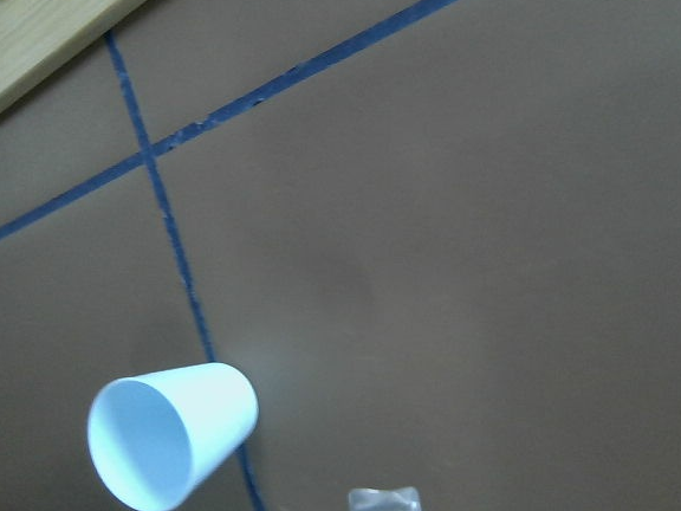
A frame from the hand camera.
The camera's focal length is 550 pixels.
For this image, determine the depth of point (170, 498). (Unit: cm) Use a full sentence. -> Relative to the camera, point (170, 498) sits at a depth of 30.9 cm.
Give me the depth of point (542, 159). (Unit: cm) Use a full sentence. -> The distance between the camera and point (542, 159) comes out to 29.2 cm.
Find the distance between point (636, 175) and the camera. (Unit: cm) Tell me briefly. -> The camera is separated from point (636, 175) by 27.5 cm.
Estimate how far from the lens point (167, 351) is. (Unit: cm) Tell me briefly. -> The photo places point (167, 351) at a depth of 39.7 cm.
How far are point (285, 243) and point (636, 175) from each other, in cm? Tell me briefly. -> Straight-line distance, point (285, 243) to point (636, 175): 20.3 cm.
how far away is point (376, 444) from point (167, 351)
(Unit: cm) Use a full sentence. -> Measured in 3D, the distance from point (167, 351) to point (376, 444) is 16.7 cm.
